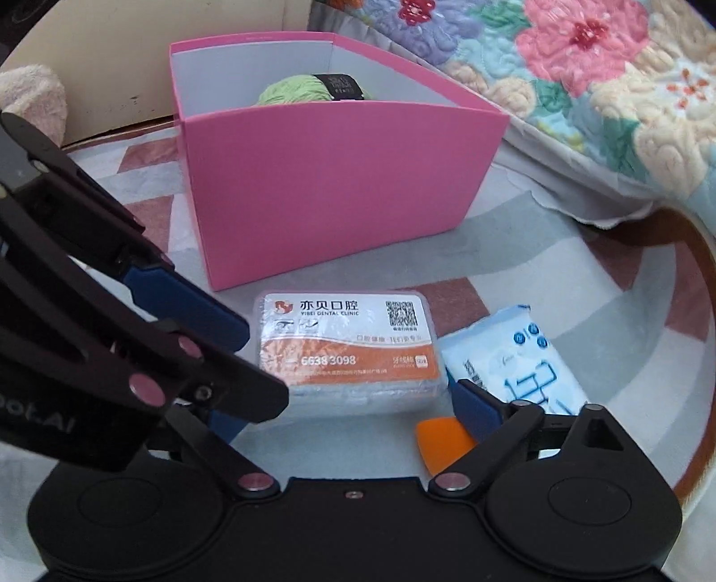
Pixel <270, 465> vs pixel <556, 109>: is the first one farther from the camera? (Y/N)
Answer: N
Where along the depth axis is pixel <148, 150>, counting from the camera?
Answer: 0.282 m
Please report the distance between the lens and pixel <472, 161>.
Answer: 0.202 m
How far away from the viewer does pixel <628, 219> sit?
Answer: 0.202 m
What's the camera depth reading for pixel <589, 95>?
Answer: 0.171 m
